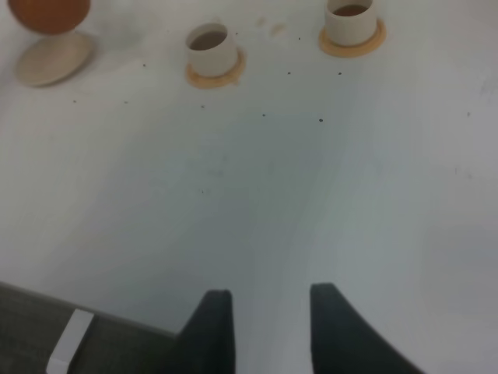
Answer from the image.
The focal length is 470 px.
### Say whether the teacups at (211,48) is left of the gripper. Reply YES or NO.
YES

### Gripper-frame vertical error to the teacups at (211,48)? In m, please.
up: 0.019

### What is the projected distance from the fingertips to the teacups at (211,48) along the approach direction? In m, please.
0.445

